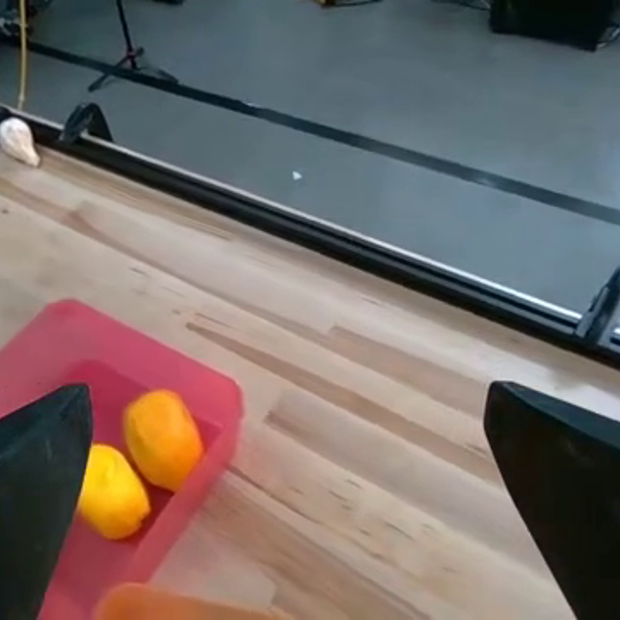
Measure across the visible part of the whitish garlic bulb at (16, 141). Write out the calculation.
True size ≈ 5.3 cm
Opposite edges: (9, 119), (23, 161)
Apparent size = sqrt((23 - 9)^2 + (161 - 119)^2) = 44 px
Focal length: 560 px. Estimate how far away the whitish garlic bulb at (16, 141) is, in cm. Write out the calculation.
Depth = focal length * true size / apparent size = 560 * 5.3 / 44 = 67.5 cm
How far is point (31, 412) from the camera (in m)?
0.090
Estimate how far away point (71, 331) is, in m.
0.466
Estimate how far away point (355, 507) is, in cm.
39.4
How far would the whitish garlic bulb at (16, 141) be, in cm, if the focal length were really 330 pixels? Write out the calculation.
Depth = focal length * true size / apparent size = 330 * 5.3 / 44 = 39.8 cm
